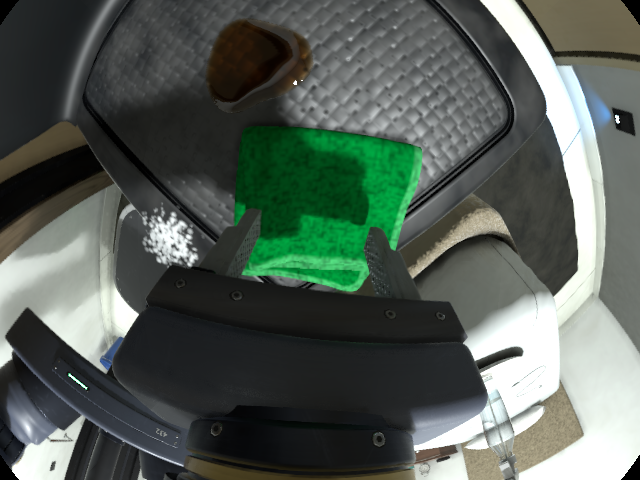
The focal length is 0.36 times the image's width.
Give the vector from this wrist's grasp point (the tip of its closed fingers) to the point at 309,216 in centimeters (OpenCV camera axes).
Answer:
(-0.5, -1.2, 2.7)

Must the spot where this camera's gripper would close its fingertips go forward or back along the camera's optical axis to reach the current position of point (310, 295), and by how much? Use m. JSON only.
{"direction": "back", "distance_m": 0.089}

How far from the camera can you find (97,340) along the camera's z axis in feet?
3.072

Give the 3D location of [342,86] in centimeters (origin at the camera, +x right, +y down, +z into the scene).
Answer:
(1.7, -11.6, 14.9)

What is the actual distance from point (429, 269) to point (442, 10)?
426 millimetres

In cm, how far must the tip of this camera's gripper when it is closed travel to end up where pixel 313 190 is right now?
3.5

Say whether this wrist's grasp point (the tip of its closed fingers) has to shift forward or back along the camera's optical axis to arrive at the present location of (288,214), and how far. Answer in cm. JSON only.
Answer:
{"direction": "forward", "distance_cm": 2.4}

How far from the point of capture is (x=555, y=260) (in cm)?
76.4

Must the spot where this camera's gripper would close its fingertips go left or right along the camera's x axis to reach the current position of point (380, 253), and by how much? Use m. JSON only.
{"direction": "right", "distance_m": 0.039}

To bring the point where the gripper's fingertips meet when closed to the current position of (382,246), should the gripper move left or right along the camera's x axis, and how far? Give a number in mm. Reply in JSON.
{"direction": "right", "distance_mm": 42}

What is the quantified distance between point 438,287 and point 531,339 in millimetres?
214

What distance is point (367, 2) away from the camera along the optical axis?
109 millimetres

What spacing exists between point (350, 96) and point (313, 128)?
0.040m

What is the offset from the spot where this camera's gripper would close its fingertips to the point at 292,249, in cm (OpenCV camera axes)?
(-2.0, 1.6, 4.3)

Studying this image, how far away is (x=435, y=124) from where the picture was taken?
159 millimetres

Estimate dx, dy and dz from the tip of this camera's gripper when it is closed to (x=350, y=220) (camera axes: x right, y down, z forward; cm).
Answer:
(3.0, -0.9, 2.9)

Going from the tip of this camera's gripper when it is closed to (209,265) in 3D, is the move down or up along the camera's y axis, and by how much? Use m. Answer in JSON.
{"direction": "down", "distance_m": 0.019}

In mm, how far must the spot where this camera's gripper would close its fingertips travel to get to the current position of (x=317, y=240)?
39

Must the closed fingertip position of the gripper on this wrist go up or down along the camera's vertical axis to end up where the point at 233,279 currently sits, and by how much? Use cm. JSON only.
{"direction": "down", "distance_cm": 2.1}

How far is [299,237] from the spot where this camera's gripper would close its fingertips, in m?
0.040
